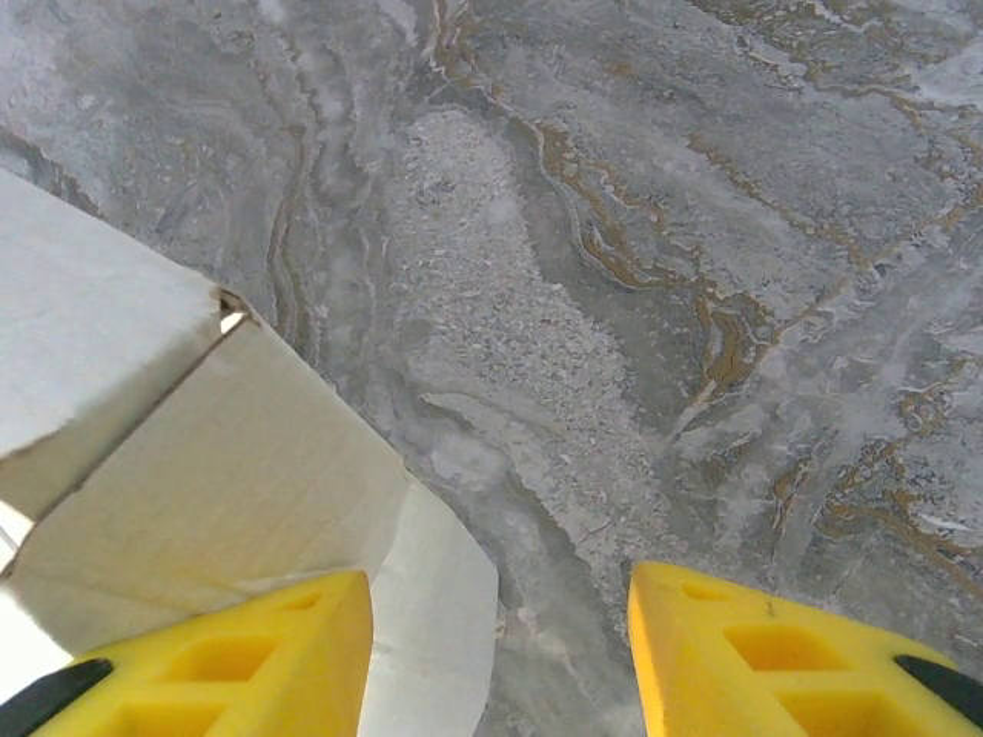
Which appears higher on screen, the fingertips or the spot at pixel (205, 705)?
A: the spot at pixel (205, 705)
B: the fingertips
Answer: B
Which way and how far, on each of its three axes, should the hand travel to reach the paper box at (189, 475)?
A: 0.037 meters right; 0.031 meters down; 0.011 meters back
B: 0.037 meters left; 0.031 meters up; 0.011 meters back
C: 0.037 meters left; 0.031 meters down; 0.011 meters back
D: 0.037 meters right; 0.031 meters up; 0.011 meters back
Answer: B
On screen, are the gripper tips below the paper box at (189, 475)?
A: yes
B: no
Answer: A
